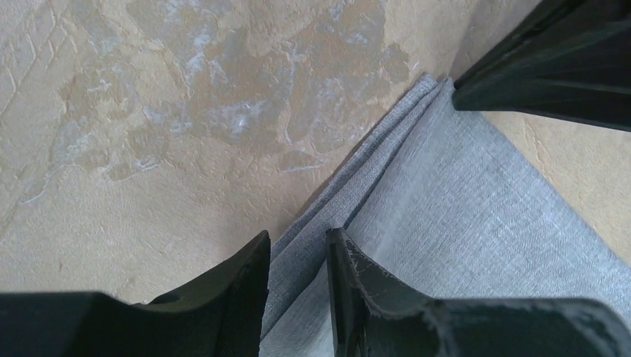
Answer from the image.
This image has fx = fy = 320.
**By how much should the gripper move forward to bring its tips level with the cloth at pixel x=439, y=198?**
1.1 in

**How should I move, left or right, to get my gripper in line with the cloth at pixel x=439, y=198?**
Right

